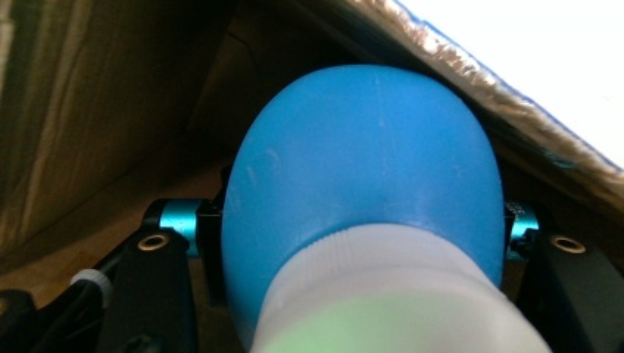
Estimate the camera's range to the spot at pixel x=152, y=130. Give it in cm.
Answer: 14.4 centimeters
Say the depth of the spot at pixel x=74, y=63. Give it in cm.
Answer: 6.9 centimeters
Which is at less depth: the spot at pixel x=146, y=312 or the spot at pixel x=118, y=197?
Answer: the spot at pixel x=146, y=312
Say which is more distant from the camera: the spot at pixel x=18, y=166 or the spot at pixel x=156, y=41.
Answer: the spot at pixel x=156, y=41
What distance separates the spot at pixel x=599, y=325 from the camera, in cm?
Answer: 6.2 centimeters
dist the spot at pixel x=156, y=41 to the spot at pixel x=18, y=166, in cm?
Answer: 5.9 centimeters
